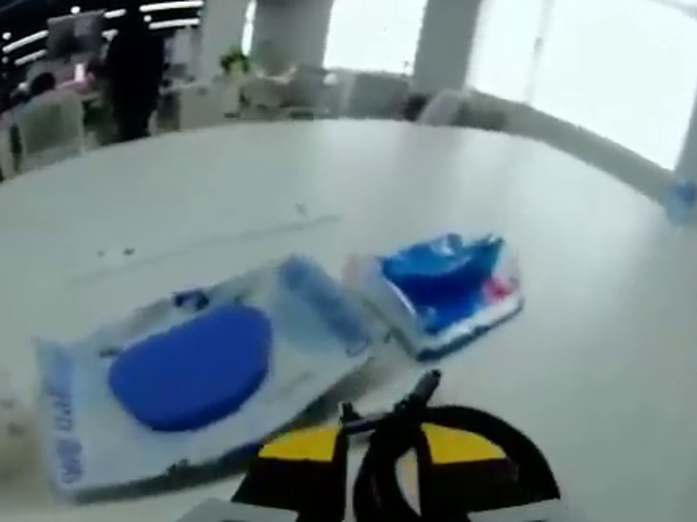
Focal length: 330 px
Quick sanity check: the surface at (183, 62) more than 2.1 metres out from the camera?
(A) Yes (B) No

(A)

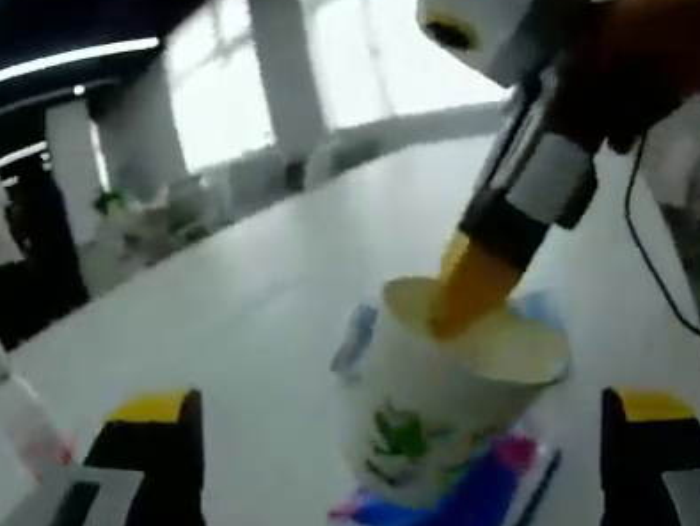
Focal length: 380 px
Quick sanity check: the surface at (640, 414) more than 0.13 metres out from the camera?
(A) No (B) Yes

(A)

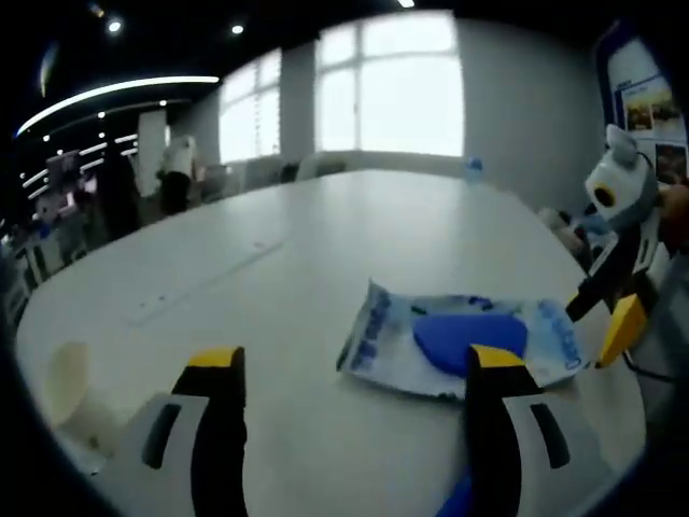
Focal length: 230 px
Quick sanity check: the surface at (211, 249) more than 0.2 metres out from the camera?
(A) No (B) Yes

(B)

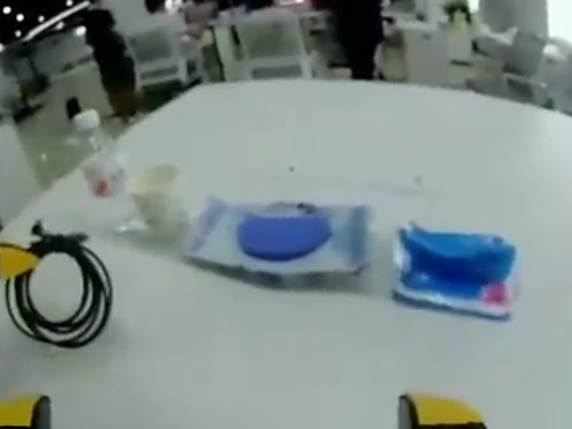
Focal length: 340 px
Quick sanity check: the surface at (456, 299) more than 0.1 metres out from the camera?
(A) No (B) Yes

(B)

